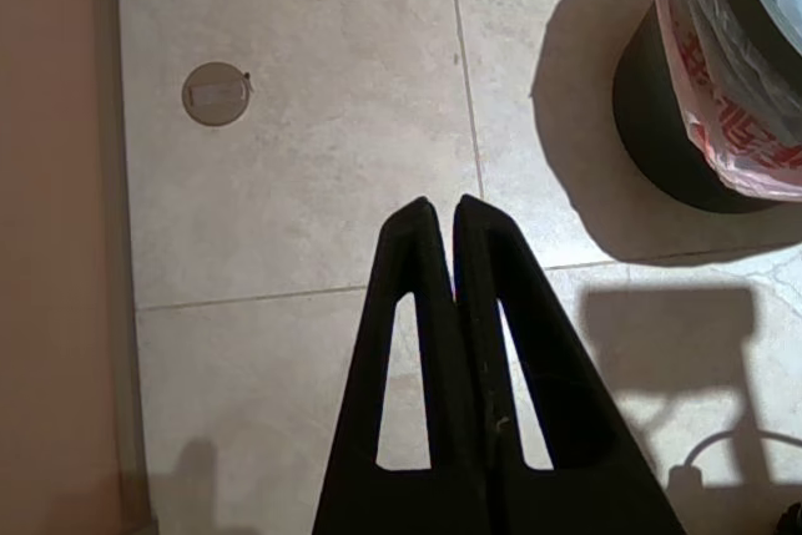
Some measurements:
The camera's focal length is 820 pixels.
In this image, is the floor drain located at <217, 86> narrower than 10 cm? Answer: yes
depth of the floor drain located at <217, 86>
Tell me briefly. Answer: Along the camera's viewing axis, the floor drain located at <217, 86> is 72 cm out.
